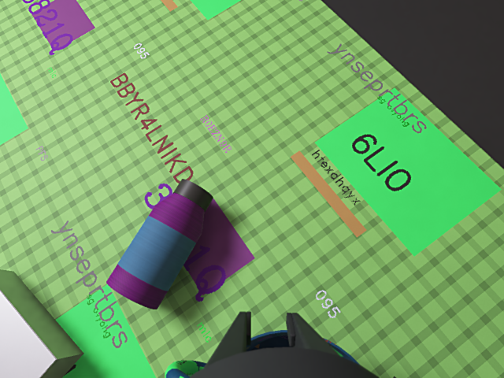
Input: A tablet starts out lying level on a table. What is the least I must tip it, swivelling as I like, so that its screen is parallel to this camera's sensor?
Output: 20 degrees.
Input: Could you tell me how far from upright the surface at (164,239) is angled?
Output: 70 degrees.
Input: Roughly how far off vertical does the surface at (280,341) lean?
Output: 90 degrees.
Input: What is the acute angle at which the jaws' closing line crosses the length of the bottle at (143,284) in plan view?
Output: 63 degrees.
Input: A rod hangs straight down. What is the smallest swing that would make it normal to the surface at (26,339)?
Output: 0 degrees.
